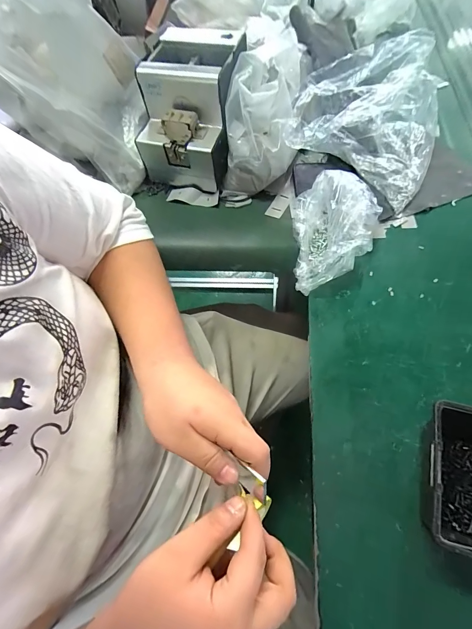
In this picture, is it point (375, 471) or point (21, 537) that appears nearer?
point (21, 537)

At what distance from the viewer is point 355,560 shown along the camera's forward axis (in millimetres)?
296

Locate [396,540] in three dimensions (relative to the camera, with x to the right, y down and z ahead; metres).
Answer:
(0.157, 0.221, 0.301)

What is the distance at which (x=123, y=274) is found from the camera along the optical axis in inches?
13.17

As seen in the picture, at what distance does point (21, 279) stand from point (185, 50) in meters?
0.437

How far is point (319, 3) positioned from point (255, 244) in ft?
1.957

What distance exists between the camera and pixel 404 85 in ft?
1.432

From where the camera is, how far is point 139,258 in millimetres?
350

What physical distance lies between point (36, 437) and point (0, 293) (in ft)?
0.360

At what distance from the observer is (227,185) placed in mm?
497

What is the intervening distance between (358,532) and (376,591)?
45 millimetres

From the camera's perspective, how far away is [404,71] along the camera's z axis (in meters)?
0.433

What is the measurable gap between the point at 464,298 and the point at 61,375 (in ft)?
1.541

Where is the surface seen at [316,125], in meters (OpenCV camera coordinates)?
(0.113, -0.267, 0.434)

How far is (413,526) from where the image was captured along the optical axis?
0.305 m

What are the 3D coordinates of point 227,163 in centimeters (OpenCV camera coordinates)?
(-1.2, -23.3, 47.6)

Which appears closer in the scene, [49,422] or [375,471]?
[49,422]

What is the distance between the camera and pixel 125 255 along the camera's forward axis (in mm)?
341

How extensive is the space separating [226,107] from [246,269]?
0.753 ft

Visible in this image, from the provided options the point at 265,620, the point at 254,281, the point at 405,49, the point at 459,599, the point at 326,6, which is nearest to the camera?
the point at 265,620

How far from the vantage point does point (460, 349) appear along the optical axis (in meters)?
0.374

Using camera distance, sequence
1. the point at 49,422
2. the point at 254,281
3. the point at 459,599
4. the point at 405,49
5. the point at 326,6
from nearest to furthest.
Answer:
the point at 49,422
the point at 459,599
the point at 405,49
the point at 326,6
the point at 254,281

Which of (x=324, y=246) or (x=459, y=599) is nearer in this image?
(x=459, y=599)
